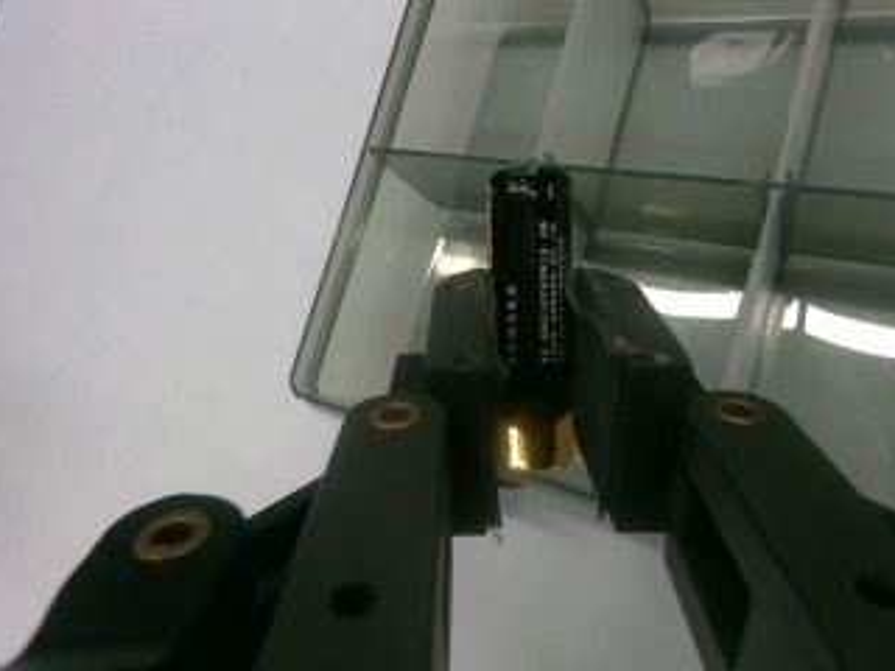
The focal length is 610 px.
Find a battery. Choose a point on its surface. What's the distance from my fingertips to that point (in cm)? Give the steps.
Where the fingertips would meet: at (533, 370), depth ~ 11.2 cm
Battery: at (530, 261), depth ~ 10.0 cm
Forward = object depth - fingertip depth = 10.0 - 11.2 = -1.2 cm
Right of the fingertips ~ -0.2 cm
Down from the fingertips ~ -1.9 cm
Total distance = sqrt(forward**2 + right**2 + down**2) = sqrt((-1.2)**2 + (-0.2)**2 + (-1.9)**2) = 2.3 cm
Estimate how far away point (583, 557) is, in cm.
15.2
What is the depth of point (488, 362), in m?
0.079
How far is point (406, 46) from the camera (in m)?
0.159
